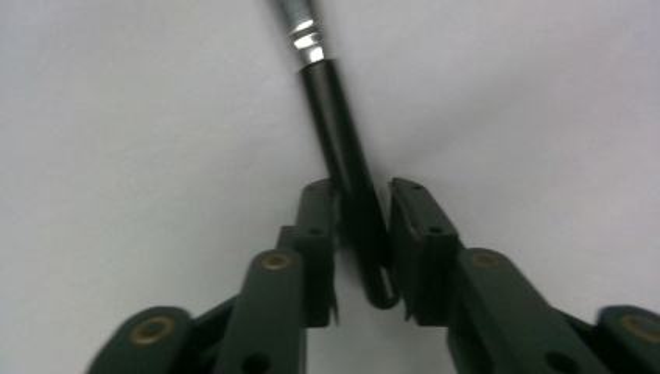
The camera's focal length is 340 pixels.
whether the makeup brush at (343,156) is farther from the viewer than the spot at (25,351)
No
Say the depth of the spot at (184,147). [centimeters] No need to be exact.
10 cm
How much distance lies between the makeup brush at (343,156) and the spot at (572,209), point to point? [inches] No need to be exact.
3 in
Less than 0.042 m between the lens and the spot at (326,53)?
No
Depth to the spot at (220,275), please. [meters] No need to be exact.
0.11 m
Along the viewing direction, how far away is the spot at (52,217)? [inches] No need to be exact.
4 in
